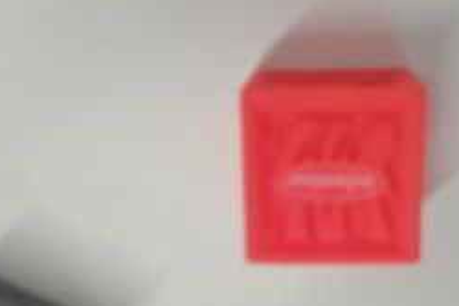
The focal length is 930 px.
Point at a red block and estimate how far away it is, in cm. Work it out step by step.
Position in the image: (333, 138)
Endpoints: (245, 166), (423, 166)
Size in pixels = 423 − 245 = 178 px
Real size ≈ 5.3 cm
Depth = focal length × real size ÷ size in pixels = 930 × 5.3 ÷ 178 = 27.7 cm
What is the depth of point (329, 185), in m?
0.275
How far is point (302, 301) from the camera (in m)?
0.341
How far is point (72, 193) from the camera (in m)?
0.330
